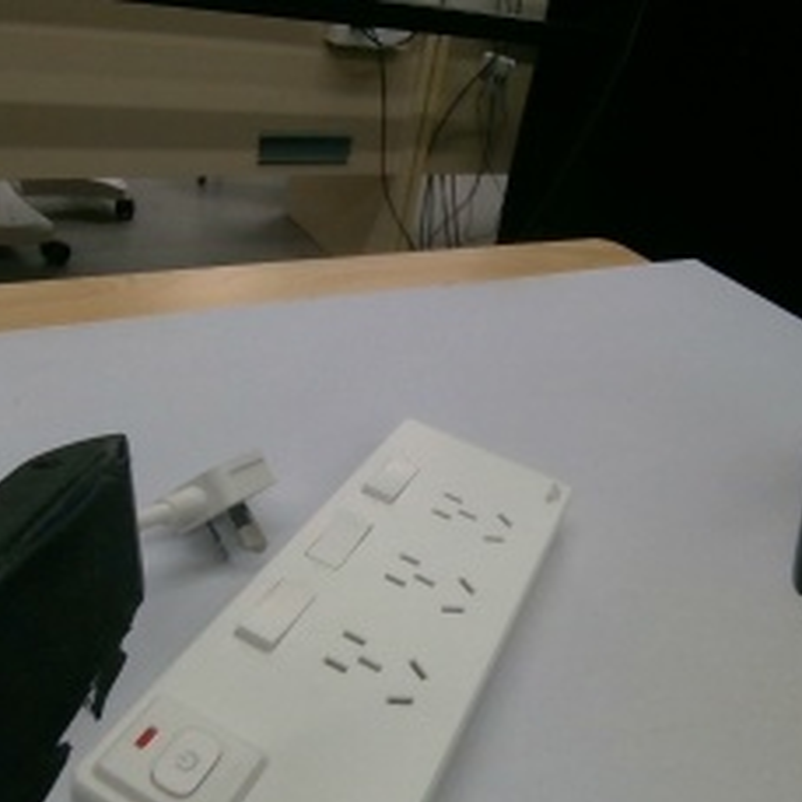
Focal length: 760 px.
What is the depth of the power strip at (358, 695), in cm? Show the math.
True size ≈ 8.6 cm
Opposite edges: (246, 590), (440, 772)
Size in the image = √((440 - 246)² + (772 - 590)²) = 266 px
Depth = focal length · true size / size in the image = 760 · 8.6 / 266 = 24.6 cm
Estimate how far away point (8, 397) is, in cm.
36.0
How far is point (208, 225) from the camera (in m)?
2.091
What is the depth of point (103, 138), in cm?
136.2
